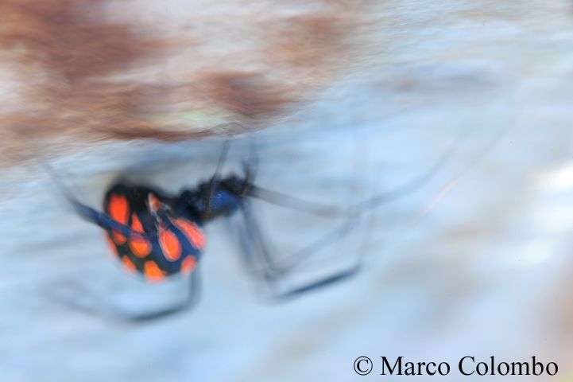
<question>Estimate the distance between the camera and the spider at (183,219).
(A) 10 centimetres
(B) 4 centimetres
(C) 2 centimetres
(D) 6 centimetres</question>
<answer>A</answer>
